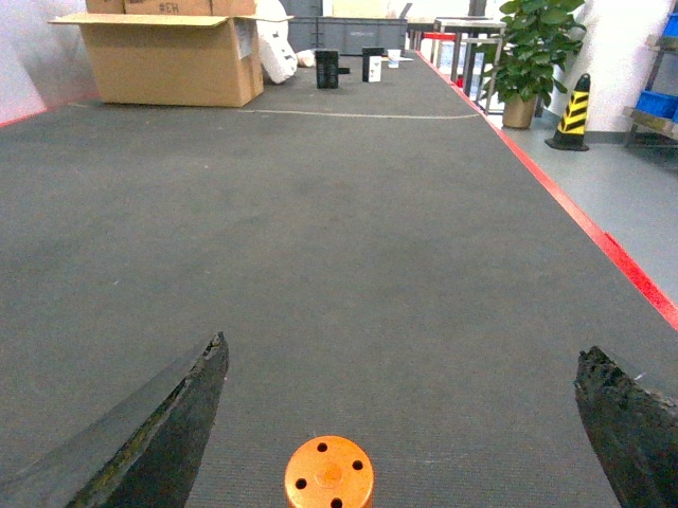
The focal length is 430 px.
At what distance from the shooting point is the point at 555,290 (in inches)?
19.96

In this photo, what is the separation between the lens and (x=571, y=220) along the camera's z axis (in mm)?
685

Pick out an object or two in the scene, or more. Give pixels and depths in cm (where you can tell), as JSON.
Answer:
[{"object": "striped bollard", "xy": [572, 111]}, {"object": "potted plant", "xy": [535, 54]}, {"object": "orange cap", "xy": [329, 472], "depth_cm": 22.1}, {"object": "red edge strip", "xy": [593, 238], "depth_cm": 62.9}]

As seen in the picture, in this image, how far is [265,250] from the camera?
0.572m

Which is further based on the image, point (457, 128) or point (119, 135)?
point (457, 128)

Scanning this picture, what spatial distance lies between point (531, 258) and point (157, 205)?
1.907 ft

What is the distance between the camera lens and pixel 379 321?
17.55 inches

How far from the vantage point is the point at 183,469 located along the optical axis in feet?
0.261

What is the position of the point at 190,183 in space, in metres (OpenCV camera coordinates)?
(-0.285, -0.147, 0.782)

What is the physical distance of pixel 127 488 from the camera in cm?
6.0

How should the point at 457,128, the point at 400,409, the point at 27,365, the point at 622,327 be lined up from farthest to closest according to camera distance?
the point at 457,128
the point at 622,327
the point at 27,365
the point at 400,409

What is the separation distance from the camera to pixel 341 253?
0.571m

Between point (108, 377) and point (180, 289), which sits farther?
point (180, 289)

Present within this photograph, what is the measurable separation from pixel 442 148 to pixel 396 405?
0.786m

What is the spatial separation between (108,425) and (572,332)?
464mm

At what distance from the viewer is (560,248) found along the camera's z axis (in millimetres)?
600

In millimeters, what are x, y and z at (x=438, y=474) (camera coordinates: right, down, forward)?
(67, 152, 300)

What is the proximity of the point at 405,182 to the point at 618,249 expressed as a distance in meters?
0.373
